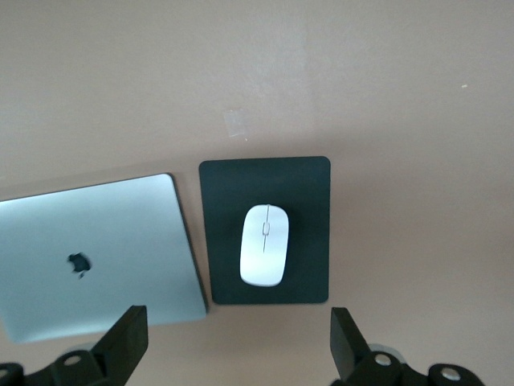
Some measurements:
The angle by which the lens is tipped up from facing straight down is 15°.
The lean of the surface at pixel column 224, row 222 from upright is 89°.
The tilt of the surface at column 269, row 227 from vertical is 79°.
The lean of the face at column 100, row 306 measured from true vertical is 88°.
